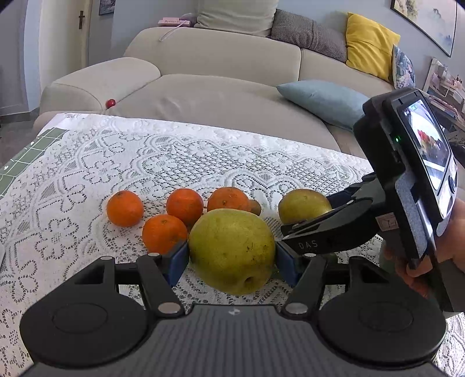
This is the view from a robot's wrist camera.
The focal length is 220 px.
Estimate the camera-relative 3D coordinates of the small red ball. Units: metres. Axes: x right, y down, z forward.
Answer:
[-0.393, -0.293, 0.570]
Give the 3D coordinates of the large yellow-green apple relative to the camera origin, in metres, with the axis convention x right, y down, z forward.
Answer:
[0.000, 0.032, 0.120]
